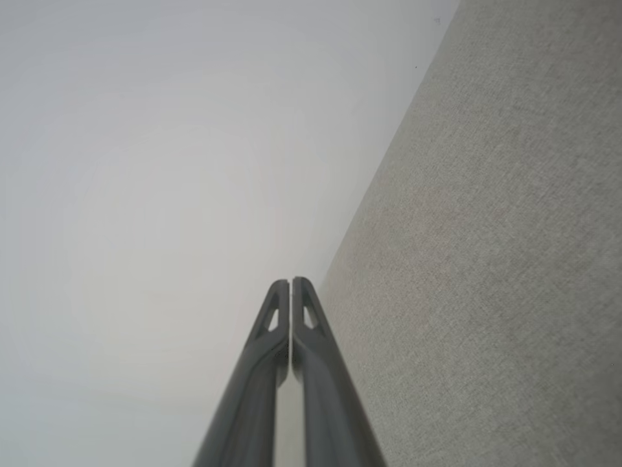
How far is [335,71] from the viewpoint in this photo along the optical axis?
47.1 centimetres

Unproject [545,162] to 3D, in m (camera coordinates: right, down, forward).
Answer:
(0.124, -0.038, 0.178)

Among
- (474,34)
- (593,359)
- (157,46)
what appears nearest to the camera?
(593,359)

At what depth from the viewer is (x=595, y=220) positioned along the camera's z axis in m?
0.149

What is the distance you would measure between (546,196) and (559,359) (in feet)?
0.259

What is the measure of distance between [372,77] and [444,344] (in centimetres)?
40.8

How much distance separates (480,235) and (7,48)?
576mm

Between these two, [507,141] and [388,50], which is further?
[388,50]

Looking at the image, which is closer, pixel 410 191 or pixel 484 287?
pixel 484 287

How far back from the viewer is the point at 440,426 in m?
0.199

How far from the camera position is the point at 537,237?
0.172m

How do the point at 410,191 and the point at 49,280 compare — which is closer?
the point at 410,191

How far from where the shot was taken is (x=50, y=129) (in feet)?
1.390

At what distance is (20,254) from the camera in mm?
490

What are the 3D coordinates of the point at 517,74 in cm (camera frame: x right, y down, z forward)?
(13.3, -10.2, 21.4)

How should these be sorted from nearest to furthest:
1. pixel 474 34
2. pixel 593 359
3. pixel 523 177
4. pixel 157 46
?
pixel 593 359 < pixel 523 177 < pixel 474 34 < pixel 157 46

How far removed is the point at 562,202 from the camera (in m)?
0.165

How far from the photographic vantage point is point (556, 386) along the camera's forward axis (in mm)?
148

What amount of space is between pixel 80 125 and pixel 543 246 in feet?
1.783

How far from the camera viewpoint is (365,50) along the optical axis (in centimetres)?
47.0

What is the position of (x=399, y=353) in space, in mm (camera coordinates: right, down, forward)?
(67, 91, 250)

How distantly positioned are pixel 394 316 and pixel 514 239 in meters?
0.115

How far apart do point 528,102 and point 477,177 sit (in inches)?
2.00
